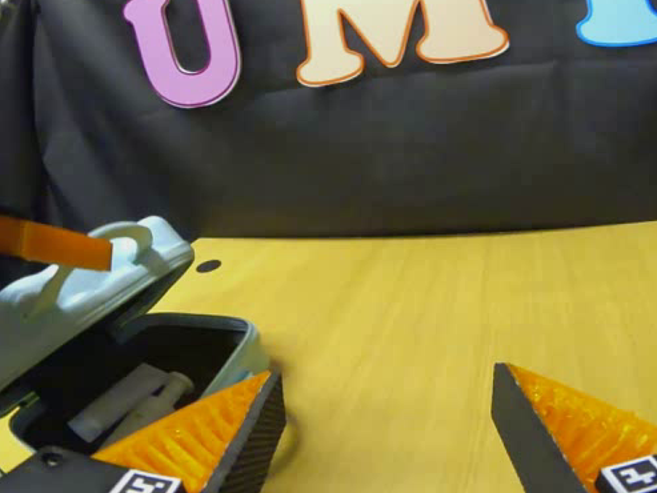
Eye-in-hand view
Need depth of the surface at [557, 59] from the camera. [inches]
It's roughly 22.7 in from the lens.

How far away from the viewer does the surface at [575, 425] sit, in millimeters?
I'd say 97 mm.

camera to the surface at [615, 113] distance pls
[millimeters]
Estimated at 582 mm.

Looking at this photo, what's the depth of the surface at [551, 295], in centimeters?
I'd say 55.5 cm.

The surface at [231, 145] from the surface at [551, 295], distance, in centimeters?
Around 67.2 cm.

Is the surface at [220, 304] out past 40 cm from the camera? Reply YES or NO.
YES

